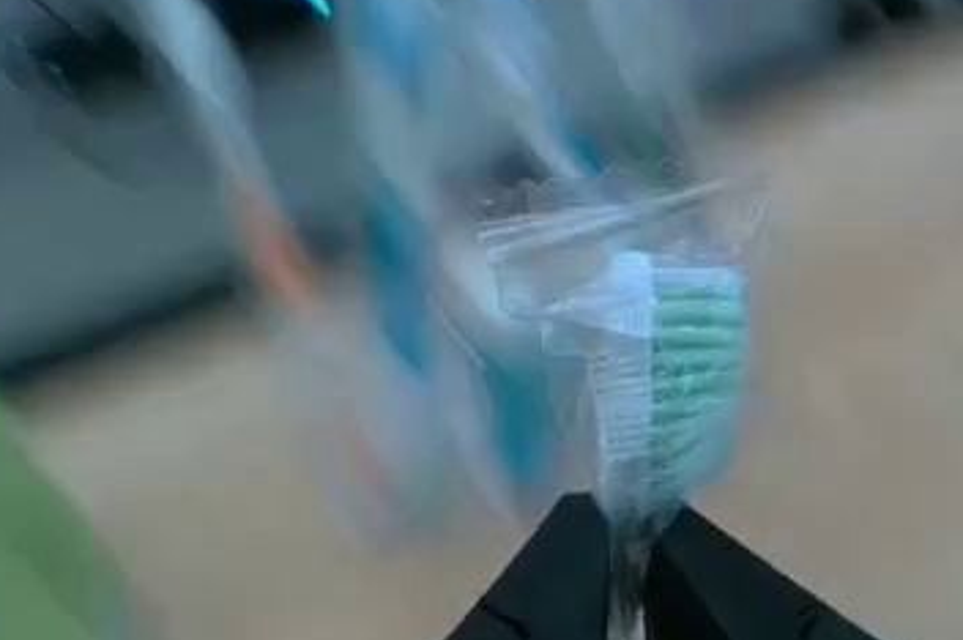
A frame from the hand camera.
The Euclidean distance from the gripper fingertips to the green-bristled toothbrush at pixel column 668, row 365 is 23 mm.
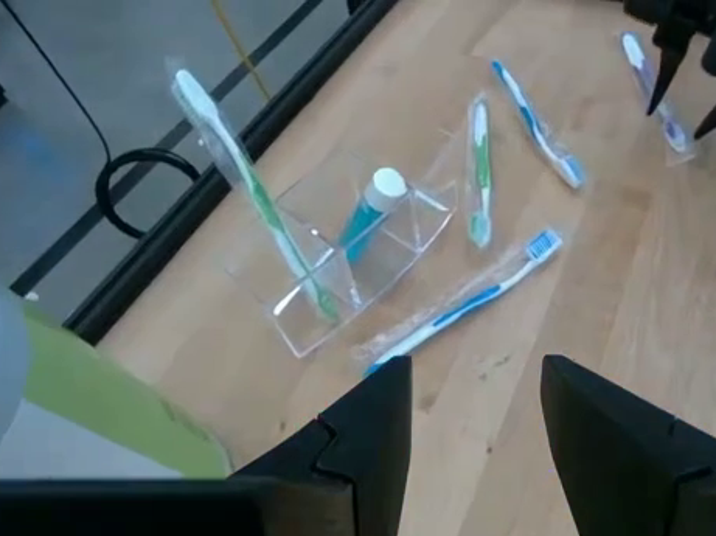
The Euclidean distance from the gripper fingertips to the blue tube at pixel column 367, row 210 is 245 mm.
